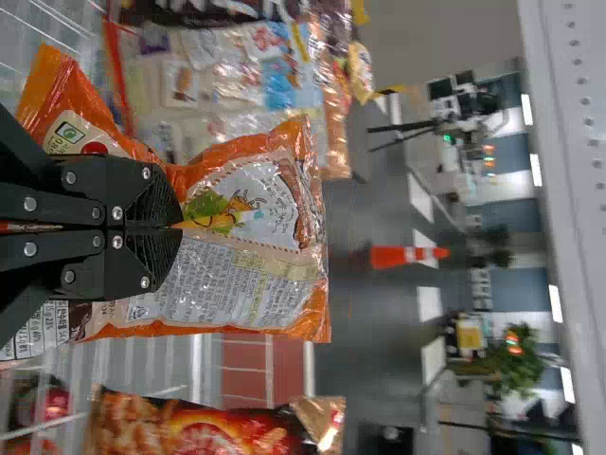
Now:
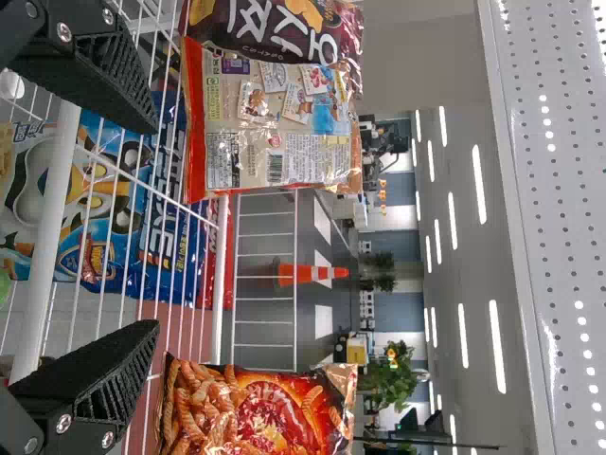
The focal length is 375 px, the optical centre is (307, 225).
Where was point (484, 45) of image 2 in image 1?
out of view
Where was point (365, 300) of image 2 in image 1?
[477, 278]
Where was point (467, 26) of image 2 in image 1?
out of view
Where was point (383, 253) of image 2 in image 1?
[497, 226]
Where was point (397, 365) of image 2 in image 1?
[519, 349]
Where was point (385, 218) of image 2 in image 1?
[496, 188]
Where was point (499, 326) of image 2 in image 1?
out of view
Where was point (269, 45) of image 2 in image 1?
[213, 9]
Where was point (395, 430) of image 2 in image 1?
[520, 421]
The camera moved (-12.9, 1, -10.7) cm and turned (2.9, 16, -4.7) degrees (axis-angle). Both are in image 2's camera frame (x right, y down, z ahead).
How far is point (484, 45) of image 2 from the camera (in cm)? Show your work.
In image 1: out of view, so can't triangulate
Depth by eye ≈ 45.9 cm
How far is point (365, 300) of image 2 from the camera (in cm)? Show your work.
In image 1: (477, 278)
Lens distortion: small
Corrected for the turn = (477, 278) rotated by (-2.9, -16, 4.7) degrees = (358, 301)
Disparity in x = 358 − 365 = -7 px, too small to triangulate
Depth by eye ≈ 730.2 cm
